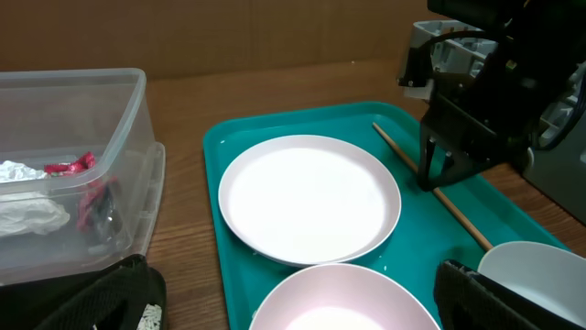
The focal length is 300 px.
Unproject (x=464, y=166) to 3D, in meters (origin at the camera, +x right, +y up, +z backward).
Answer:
(0.151, 0.000, -0.261)

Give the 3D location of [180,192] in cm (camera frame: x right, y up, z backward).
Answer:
(-12.5, -3.0, -32.8)

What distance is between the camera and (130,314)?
0.09 metres

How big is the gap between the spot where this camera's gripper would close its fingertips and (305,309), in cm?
13.4

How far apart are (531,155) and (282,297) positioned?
0.35 m

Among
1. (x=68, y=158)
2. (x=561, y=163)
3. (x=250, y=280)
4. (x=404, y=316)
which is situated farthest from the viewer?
(x=68, y=158)

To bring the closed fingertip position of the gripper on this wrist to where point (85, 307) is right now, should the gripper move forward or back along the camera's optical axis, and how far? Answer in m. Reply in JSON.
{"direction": "back", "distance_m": 0.029}

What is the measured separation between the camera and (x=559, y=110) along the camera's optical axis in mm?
333

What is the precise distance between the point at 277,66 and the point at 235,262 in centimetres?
45.8

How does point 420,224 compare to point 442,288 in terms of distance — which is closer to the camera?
point 442,288

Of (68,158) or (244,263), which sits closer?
(244,263)

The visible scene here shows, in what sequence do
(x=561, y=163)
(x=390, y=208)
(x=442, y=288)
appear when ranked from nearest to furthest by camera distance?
(x=442, y=288), (x=390, y=208), (x=561, y=163)

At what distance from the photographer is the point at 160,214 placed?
30.3 centimetres

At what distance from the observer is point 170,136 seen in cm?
41.3

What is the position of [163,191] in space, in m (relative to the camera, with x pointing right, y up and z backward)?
(-0.145, -0.028, -0.330)

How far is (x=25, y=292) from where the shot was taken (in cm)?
20.8

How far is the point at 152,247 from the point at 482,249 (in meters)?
0.31

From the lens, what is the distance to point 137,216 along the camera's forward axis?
282 millimetres

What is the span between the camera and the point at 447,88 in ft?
0.93

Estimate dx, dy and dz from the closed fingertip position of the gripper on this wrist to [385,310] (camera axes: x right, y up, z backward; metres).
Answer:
(0.064, -0.066, -0.110)

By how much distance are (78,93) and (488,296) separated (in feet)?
1.28

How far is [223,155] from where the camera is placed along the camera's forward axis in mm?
378

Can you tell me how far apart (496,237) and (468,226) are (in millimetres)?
27

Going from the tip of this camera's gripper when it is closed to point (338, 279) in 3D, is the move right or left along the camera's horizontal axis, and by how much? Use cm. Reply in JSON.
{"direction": "right", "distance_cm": 3.3}

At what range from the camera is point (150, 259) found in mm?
263

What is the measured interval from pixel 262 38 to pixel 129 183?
41.5 centimetres

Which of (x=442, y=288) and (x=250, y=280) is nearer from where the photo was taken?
(x=442, y=288)
